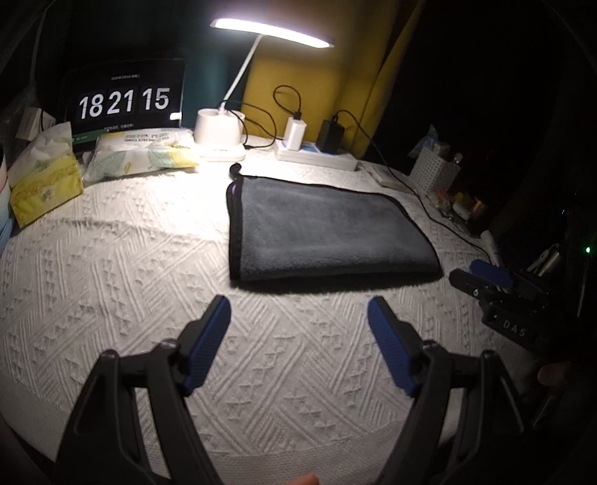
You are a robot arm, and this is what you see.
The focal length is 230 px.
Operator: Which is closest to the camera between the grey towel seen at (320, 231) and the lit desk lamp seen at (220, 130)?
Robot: grey towel
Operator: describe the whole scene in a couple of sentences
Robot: A dim room has a table covered in a white patterned cloth, lit by a white desk lamp, with a folded grey towel in the middle and black gripper fingers with blue pads in the foreground. Along the back are a screen showing a digital clock, soft packs that look like tissues or wipes, and a white power strip with chargers plugged in. A white perforated basket and assorted small items sit on the right, near a second dark gripper-like device.
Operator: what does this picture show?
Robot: A folded grey towel with dark edging lies on a white textured tablecloth in front of a gripper's open jaws, with a lit lamp and a digital clock behind it.
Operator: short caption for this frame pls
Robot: Folded grey towel under a desk lamp
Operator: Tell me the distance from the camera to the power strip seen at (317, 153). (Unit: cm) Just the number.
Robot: 45.4
